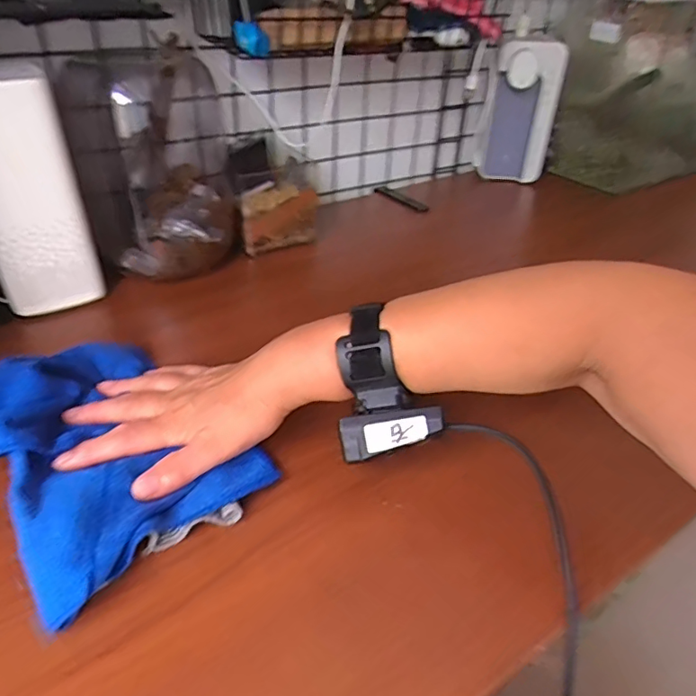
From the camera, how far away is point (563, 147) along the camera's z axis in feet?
2.698

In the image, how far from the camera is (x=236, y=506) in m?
0.342

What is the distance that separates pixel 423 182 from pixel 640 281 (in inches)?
24.64

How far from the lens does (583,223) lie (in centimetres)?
93.2

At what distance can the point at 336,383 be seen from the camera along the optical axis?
348 mm

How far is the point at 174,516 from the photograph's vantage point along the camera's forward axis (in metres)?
0.330

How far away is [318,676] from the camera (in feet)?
0.885

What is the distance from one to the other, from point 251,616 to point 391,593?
0.078 meters

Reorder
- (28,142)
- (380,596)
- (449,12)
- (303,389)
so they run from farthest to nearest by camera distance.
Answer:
1. (449,12)
2. (28,142)
3. (303,389)
4. (380,596)

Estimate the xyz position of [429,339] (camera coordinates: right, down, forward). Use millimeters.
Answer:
(49, -5, 326)

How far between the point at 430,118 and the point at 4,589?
30.60 inches

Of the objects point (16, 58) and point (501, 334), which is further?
point (16, 58)

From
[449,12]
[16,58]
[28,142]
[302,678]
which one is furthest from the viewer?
[449,12]

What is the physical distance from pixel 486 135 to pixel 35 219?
1.996ft

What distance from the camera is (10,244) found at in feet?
1.571

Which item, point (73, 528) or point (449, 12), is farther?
point (449, 12)

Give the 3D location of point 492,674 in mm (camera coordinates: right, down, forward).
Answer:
(73, 164, 272)

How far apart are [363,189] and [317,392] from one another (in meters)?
0.540

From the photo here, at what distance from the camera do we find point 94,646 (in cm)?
28.0

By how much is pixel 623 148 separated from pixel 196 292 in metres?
0.624

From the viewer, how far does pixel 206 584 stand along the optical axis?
303 millimetres

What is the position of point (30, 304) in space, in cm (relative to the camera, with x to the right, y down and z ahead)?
(-30.4, -4.2, 51.7)

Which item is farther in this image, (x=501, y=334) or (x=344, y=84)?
(x=344, y=84)
